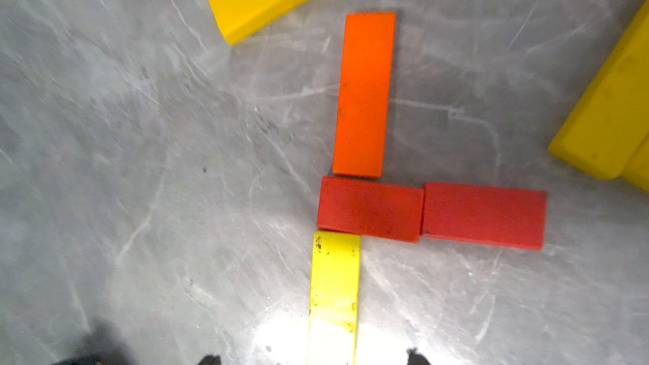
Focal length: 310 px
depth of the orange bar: 0.178 metres
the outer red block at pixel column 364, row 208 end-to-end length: 0.058 metres
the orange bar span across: 0.028 metres
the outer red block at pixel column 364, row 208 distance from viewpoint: 0.178 metres
